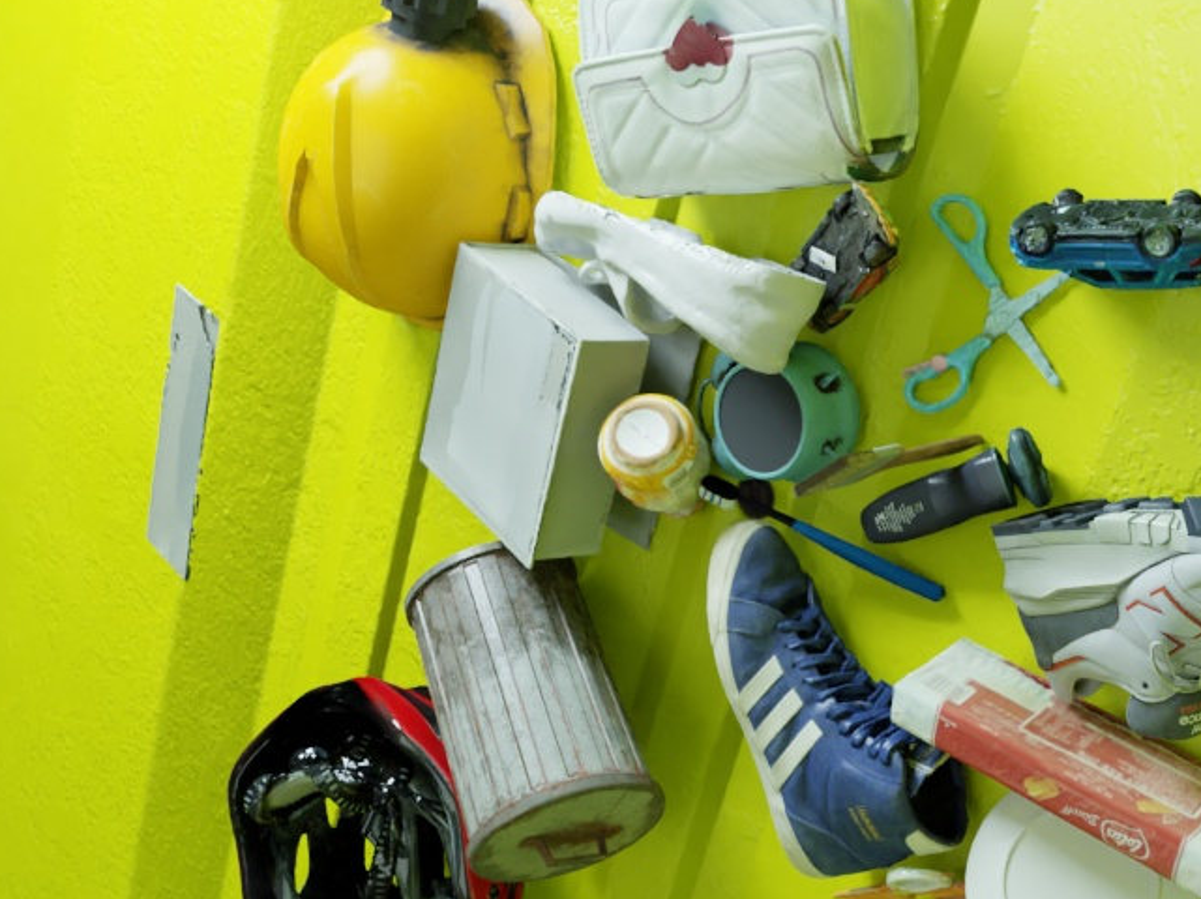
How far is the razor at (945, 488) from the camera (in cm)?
100.8
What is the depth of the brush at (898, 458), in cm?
96.4
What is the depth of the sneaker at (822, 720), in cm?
104.4
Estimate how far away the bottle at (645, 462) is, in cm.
109.4
